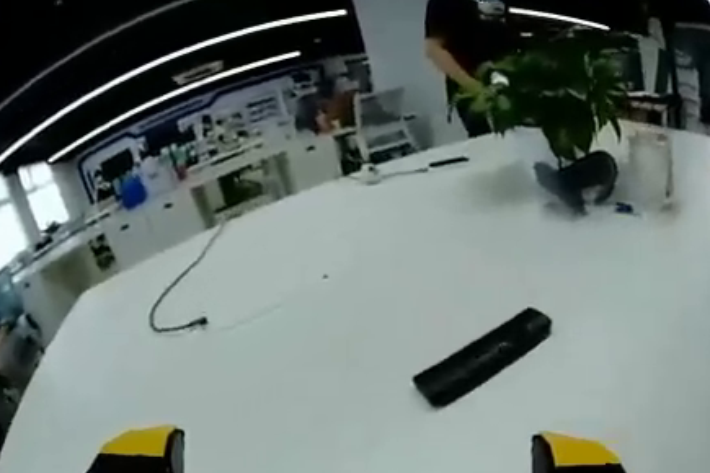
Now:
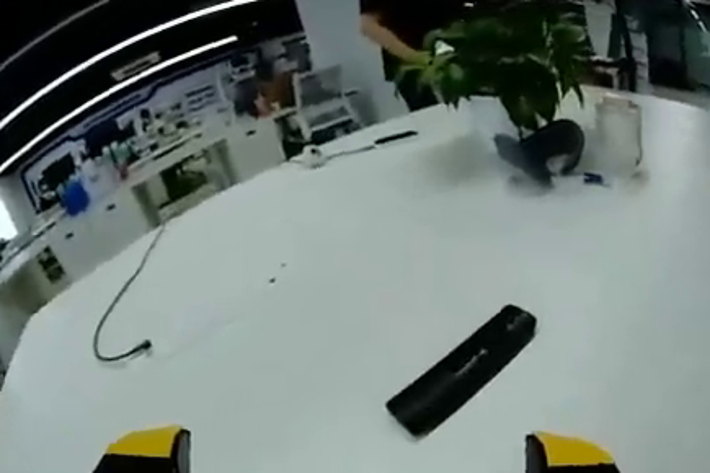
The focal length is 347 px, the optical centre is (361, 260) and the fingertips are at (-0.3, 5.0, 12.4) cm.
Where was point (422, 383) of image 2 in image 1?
[447, 364]
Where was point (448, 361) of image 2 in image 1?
[471, 348]
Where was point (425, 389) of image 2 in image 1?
[448, 369]
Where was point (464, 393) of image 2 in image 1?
[484, 375]
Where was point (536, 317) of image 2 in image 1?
[552, 319]
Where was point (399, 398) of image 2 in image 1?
[424, 375]
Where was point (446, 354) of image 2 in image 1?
[470, 342]
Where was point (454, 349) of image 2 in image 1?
[478, 339]
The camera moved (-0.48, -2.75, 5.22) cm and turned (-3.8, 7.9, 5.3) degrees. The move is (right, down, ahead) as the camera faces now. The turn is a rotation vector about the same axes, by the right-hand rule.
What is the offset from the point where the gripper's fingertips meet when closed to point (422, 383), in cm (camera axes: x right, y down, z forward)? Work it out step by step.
Same point in image 1: (447, 364)
Lens distortion: small
Without the rotation = (447, 364) rotated by (3.8, -7.9, -5.3) degrees = (404, 331)
Disparity in y = 331 - 383 = -52 px
Pixels from centre = 331 - 260 = 71 px
Depth = (focal length * move down - pixels from centre * move ahead) / disparity = (347 * (-2.75) - 71 * 5.22) / (-52) = (-954.25 - 370.62) / (-52) = -1324.87 / (-52) = 25.5 cm
Right of the camera ≈ 4.8 cm
Down from the camera ≈ 9.5 cm
From the fingertips = (right, down, depth) - fingertips = (4.8, 9.5, 25.5) - (-0.3, 5.0, 12.4) = (5.1, 4.5, 13.1) cm
Between the fingers? no
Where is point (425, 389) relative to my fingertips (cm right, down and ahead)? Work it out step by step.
Same point in image 1: (448, 369)
Lens distortion: small
Without the rotation = (448, 369) rotated by (3.8, -7.9, -5.3) degrees = (406, 336)
Disparity in y = 336 - 389 = -53 px
Pixels from centre = 336 - 260 = 76 px
Depth = (focal length * move down - pixels from centre * move ahead) / disparity = (347 * (-2.75) - 76 * 5.22) / (-53) = (-954.25 - 396.72) / (-53) = -1350.97 / (-53) = 25.5 cm
Right of the camera ≈ 5.0 cm
Down from the camera ≈ 10.1 cm
From the fingertips = (right, down, depth) - fingertips = (5.0, 10.1, 25.5) - (-0.3, 5.0, 12.4) = (5.3, 5.1, 13.1) cm
Between the fingers? no
